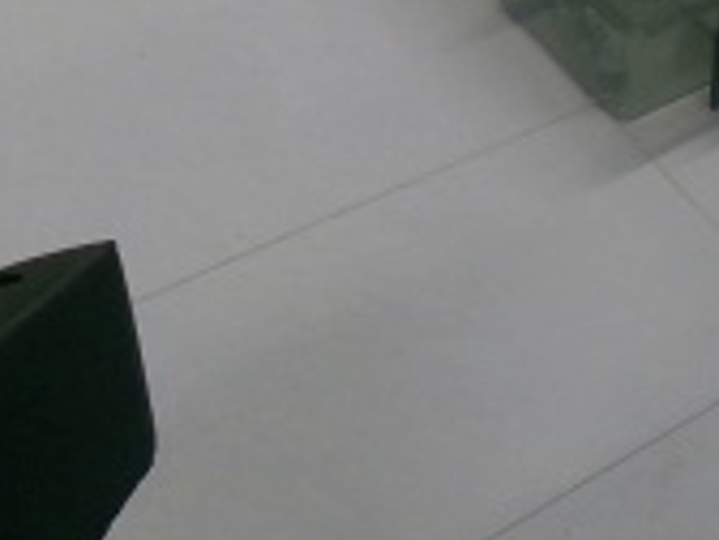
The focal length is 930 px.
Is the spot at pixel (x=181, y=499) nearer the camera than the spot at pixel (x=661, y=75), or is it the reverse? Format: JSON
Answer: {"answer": "spot at pixel (x=181, y=499)"}
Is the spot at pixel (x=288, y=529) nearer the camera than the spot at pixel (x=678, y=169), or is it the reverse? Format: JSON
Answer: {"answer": "spot at pixel (x=288, y=529)"}
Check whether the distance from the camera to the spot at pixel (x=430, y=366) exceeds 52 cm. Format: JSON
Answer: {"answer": false}
